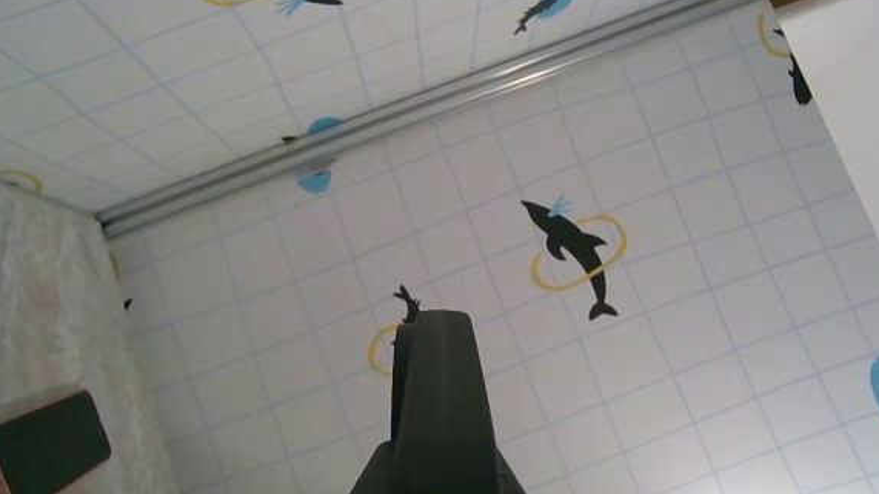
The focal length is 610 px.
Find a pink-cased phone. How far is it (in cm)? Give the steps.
Position in the image: (43, 451)
Endpoints: (26, 410), (60, 491)
Apparent span = √((60 - 26)² + (491 - 410)²) = 88 px
True span ≈ 7.2 cm
Distance = focal length × true span / apparent span = 610 × 7.2 / 88 = 49.9 cm
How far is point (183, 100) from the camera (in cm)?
60.7
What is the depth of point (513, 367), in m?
0.78
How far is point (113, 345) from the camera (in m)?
0.67
